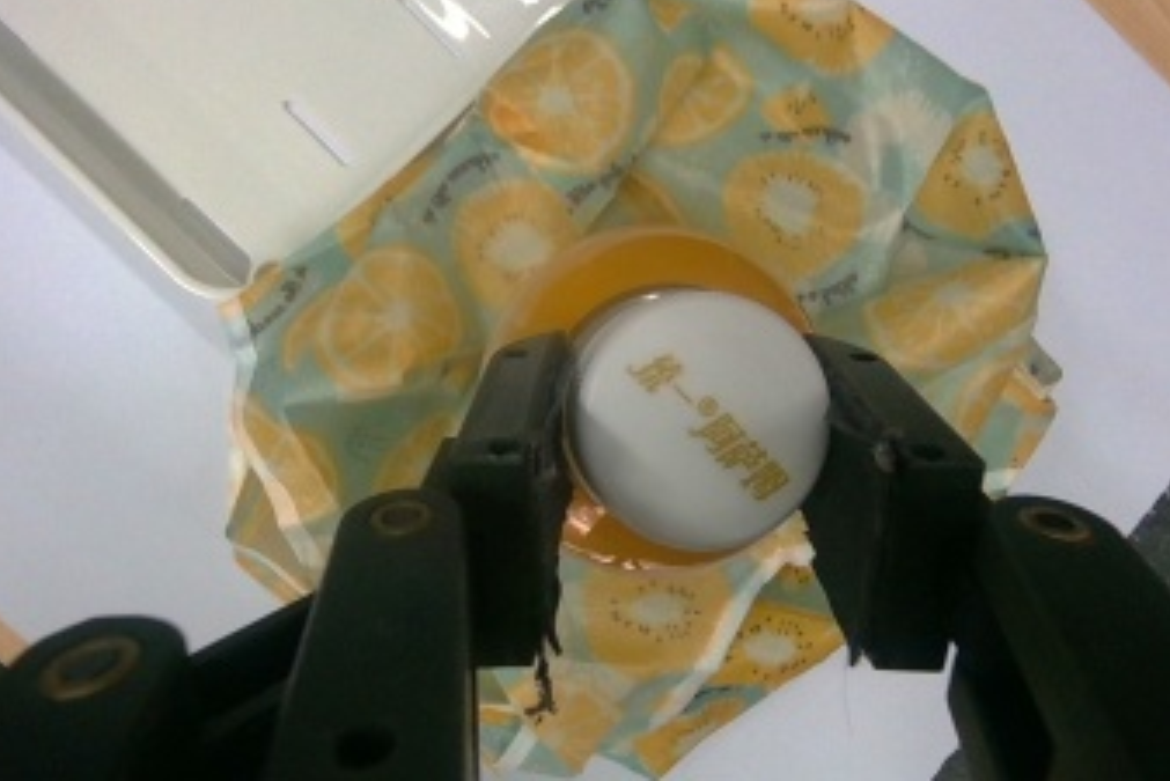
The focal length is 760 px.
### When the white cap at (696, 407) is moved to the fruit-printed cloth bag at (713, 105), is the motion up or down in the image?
Up

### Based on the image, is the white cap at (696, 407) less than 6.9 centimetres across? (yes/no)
Yes

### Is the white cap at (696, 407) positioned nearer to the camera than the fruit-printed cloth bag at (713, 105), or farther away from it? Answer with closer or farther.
Closer

